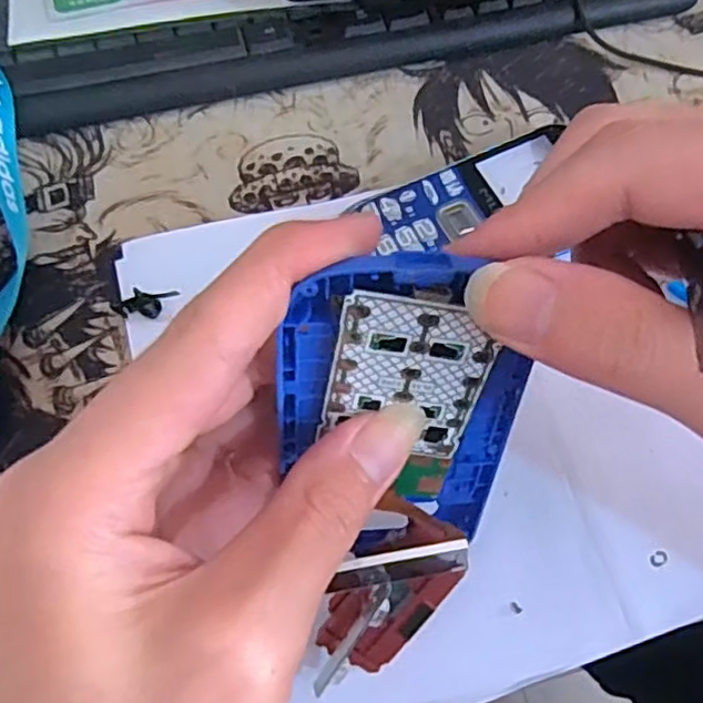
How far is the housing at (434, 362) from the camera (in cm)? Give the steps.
Edges: (457, 257), (459, 537)
Real size ≈ 7.4 cm
Size in pixels = √((459 − 457)² + (537 − 257)²) = 280 px
Focal length ≈ 700 px
Distance = focal length × real size ÷ size in pixels = 700 × 7.4 ÷ 280 = 18.5 cm
